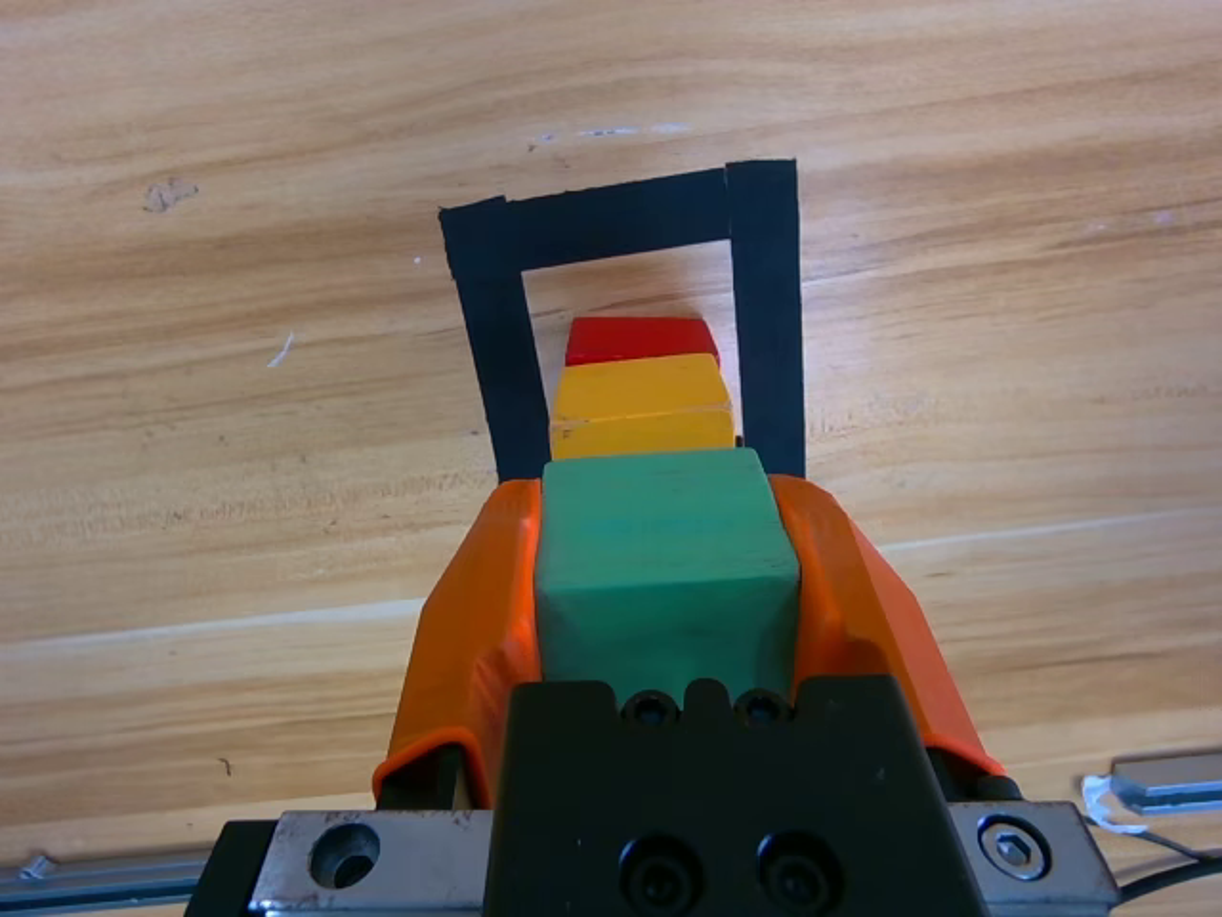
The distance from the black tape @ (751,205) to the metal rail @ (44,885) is 39.4 centimeters.
